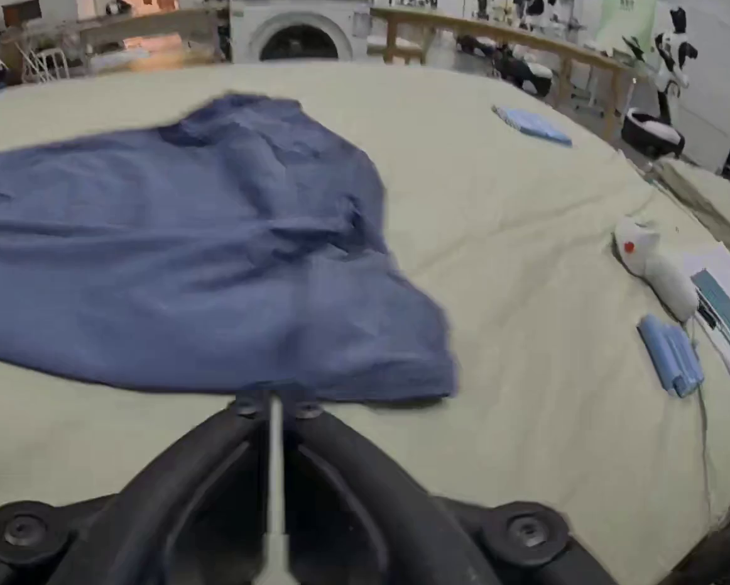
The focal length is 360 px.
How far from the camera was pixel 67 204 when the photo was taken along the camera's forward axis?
0.247 metres

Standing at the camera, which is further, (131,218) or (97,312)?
(131,218)

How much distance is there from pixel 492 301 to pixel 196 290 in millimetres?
209

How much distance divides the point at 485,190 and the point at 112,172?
41.4 cm

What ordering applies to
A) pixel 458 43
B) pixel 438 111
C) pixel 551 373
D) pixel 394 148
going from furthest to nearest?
pixel 458 43, pixel 438 111, pixel 394 148, pixel 551 373

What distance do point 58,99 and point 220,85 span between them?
1.361 ft

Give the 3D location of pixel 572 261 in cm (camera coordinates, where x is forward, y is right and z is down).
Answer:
(31.6, 20.3, -2.1)

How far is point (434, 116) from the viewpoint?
22.31 inches

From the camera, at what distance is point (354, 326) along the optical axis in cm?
19.5

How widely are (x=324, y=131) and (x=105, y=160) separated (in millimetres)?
273

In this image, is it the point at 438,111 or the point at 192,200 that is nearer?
the point at 192,200

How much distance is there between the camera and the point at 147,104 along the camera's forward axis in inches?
19.37

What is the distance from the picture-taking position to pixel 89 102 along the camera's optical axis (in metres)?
0.491

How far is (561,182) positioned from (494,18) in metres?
6.632

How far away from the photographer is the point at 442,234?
313 millimetres

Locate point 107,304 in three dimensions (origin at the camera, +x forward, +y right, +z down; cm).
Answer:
(19.2, -16.5, 1.4)

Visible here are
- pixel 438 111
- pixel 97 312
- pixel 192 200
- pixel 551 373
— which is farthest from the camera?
pixel 438 111

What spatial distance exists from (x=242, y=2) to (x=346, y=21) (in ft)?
1.428

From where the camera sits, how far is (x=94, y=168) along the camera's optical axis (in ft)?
0.959

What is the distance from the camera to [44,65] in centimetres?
229.5

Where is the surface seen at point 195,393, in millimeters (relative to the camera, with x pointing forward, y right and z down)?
(175, -88, 58)

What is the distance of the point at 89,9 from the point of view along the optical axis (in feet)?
10.375
